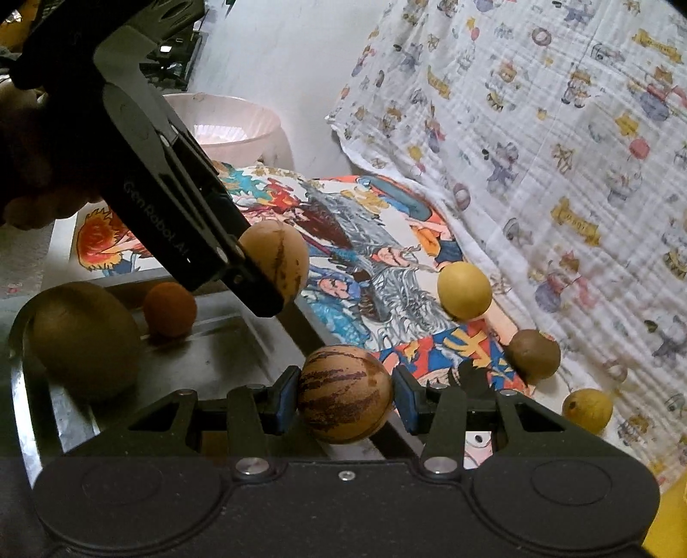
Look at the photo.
Need depth of the large brown kiwi at <86, 339> from the camera. Answer in a sentence.
The camera sees the large brown kiwi at <86, 339> at a depth of 10.5 centimeters.
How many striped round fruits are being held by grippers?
Two striped fruits
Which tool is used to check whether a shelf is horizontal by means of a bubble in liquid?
A spirit level
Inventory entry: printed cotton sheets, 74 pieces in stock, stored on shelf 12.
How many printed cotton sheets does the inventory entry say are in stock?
The entry says 74 pieces are in stock.
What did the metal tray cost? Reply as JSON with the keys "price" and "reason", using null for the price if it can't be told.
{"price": null, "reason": "The photo doesn't show what the tray cost."}
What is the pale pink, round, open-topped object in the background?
It looks like a plastic basin.
Determine whether the shallow steel tray at <240, 343> is positioned at a distance of less than 10 centimeters from the camera. (Y/N)
N
